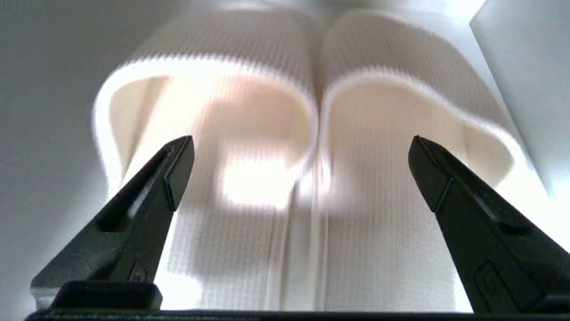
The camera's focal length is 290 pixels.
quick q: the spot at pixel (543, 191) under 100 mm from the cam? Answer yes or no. no
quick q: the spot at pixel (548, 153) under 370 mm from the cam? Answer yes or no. yes
